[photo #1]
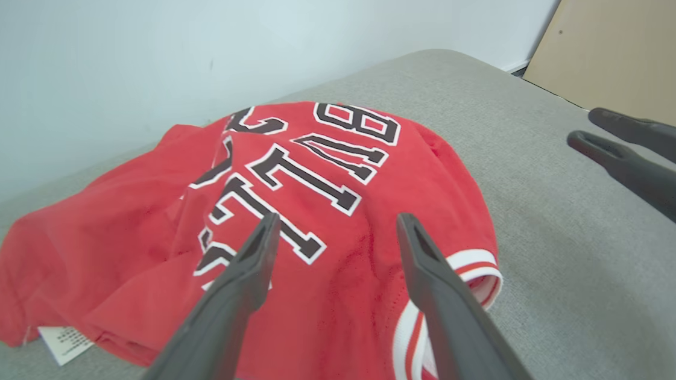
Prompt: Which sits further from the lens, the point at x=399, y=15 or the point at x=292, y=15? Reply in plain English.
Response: The more distant is the point at x=399, y=15.

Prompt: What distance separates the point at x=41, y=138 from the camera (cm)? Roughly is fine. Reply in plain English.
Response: It's about 34 cm away.

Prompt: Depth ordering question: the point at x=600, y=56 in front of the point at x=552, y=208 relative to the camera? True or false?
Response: false

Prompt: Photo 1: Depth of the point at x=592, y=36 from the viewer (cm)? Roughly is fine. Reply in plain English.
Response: I'd estimate 97 cm.

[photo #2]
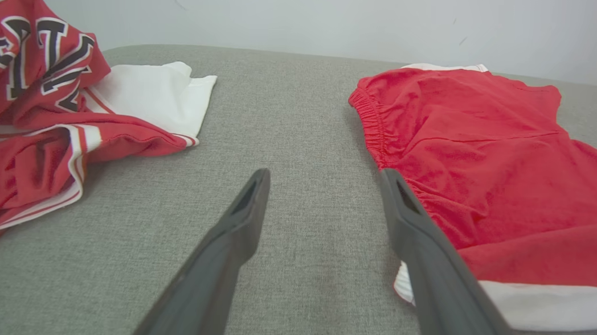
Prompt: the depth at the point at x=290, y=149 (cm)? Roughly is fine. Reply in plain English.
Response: I'd estimate 24 cm.

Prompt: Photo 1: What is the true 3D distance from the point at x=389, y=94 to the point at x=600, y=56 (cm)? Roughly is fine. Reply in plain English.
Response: Roughly 103 cm.

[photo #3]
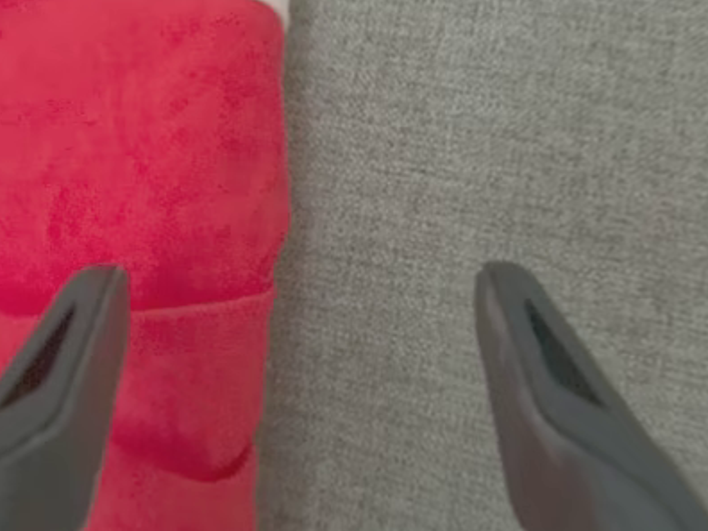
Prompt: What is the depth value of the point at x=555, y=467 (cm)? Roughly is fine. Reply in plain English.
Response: Close to 8 cm.

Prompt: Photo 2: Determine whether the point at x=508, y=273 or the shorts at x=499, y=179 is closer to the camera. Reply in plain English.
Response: Looks like the point at x=508, y=273.

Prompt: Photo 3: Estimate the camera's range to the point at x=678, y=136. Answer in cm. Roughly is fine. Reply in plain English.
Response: Around 13 cm.

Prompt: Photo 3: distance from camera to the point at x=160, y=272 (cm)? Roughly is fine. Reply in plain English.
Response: Estimated at 12 cm.

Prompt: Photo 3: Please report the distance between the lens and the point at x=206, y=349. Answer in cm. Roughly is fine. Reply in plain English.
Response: 12 cm, roughly.

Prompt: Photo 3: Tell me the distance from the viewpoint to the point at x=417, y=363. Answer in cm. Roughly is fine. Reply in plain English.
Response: Close to 14 cm.

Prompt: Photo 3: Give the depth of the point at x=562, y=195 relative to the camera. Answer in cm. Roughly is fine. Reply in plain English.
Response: Looks like 14 cm.

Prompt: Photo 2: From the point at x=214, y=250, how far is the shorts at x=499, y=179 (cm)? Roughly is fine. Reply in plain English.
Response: Best guess: 22 cm.

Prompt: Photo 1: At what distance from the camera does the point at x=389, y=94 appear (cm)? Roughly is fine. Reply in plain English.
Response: That's 42 cm.

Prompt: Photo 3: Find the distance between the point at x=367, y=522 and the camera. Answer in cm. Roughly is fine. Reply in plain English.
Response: Roughly 14 cm from the viewpoint.

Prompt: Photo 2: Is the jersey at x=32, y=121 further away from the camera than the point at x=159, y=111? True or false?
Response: false

